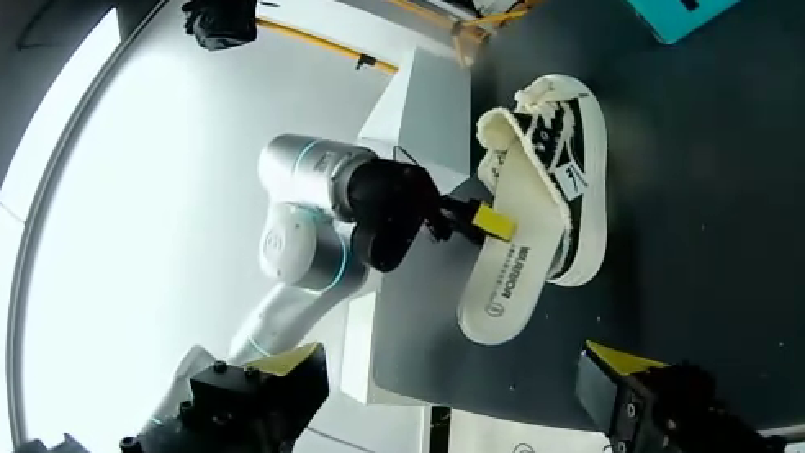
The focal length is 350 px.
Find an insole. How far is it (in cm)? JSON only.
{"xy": [503, 293], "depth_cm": 29.6}
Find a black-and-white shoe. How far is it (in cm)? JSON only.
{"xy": [557, 118], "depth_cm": 33.5}
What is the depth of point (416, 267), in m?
0.696
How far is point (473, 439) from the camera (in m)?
1.483
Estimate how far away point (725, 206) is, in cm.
21.5
